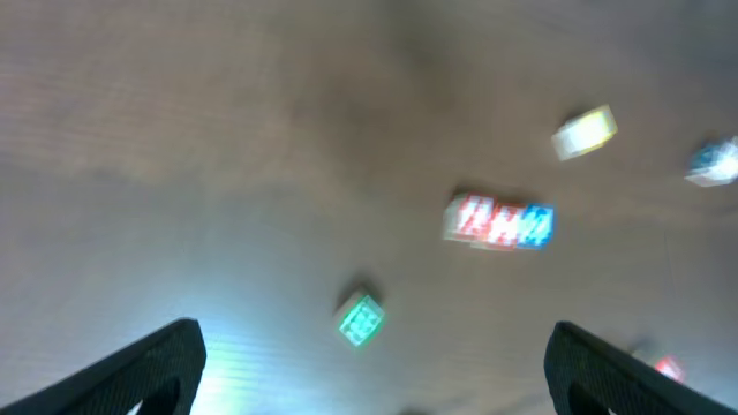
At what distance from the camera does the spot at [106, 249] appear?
12.0 in
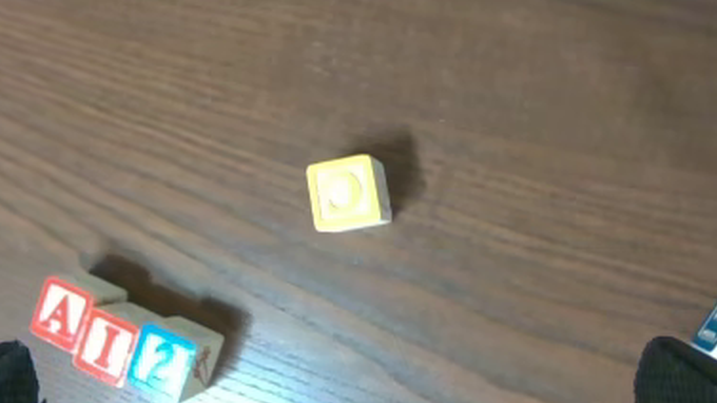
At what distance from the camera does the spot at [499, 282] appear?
11.1 in
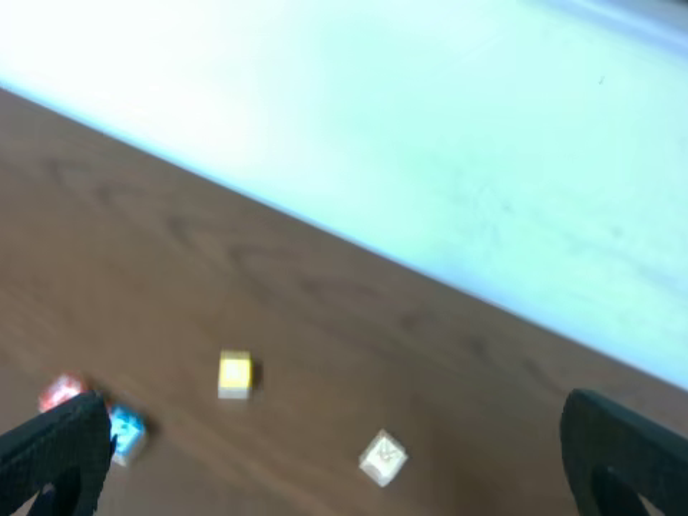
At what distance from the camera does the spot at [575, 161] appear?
20.7 in
